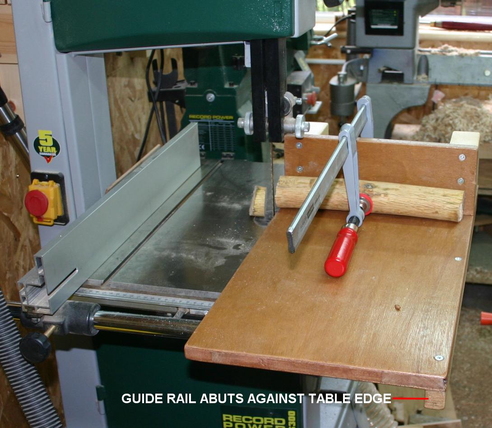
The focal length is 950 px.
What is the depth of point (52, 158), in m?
1.655
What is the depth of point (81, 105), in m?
1.644
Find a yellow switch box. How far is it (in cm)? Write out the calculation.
Location: (44, 202)
Endpoints: (42, 181), (47, 225)
Size in pixels = sqrt((47 - 42)^2 + (225 - 181)^2) = 44 px
True size ≈ 7.7 cm
Distance = focal length * true size / size in pixels = 950 * 7.7 / 44 = 166.2 cm
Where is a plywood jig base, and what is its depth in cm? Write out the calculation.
Location: (360, 302)
Endpoints: (192, 359), (474, 201)
Size in pixels = sqrt((474 - 192)^2 + (359 - 201)^2) = 323 px
True size ≈ 47.3 cm
Distance = focal length * true size / size in pixels = 950 * 47.3 / 323 = 139.1 cm
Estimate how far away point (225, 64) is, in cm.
209.1
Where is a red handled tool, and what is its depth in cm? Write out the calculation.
Location: (351, 188)
Endpoints: (327, 273), (365, 95)
Size in pixels = sqrt((365 - 327)^2 + (273 - 95)^2) = 182 px
True size ≈ 28.6 cm
Distance = focal length * true size / size in pixels = 950 * 28.6 / 182 = 149.3 cm
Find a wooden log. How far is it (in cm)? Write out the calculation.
Location: (380, 197)
Endpoints: (276, 188), (462, 204)
Size in pixels = sqrt((462 - 276)^2 + (204 - 188)^2) = 187 px
True size ≈ 31.5 cm
Distance = focal length * true size / size in pixels = 950 * 31.5 / 187 = 160.0 cm
